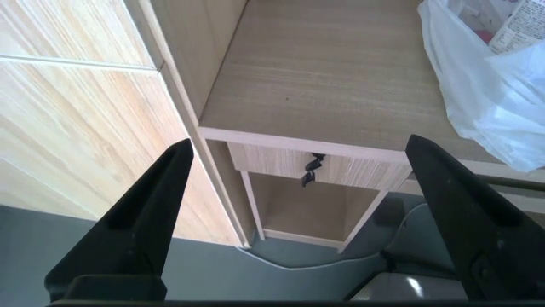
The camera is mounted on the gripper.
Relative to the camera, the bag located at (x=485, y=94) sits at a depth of 0.303 m.
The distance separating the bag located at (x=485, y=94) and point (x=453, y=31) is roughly 0.088 m.
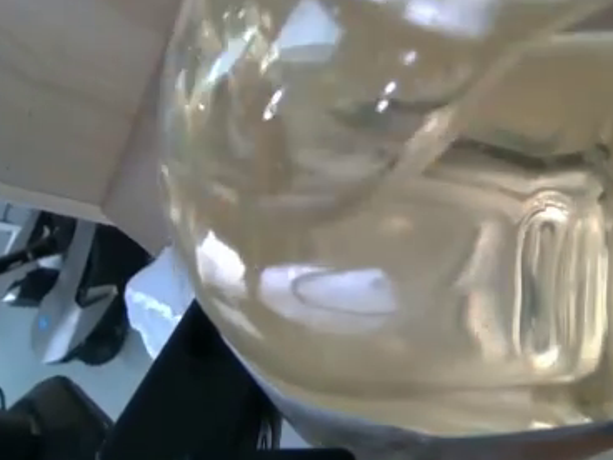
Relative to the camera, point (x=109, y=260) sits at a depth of 1.773 m.
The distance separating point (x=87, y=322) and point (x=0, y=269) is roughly 0.301 m.
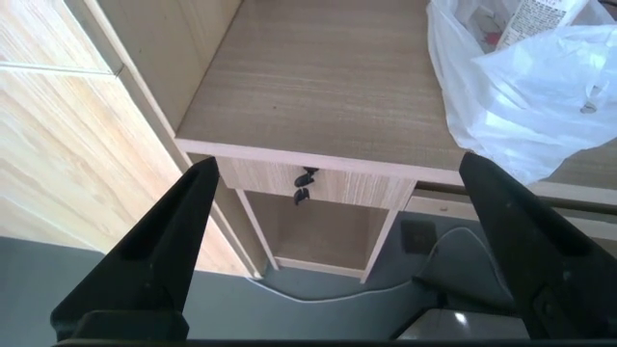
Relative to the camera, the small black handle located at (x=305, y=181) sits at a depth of 0.407 m.
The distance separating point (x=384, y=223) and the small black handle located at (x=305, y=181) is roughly 0.228 m.
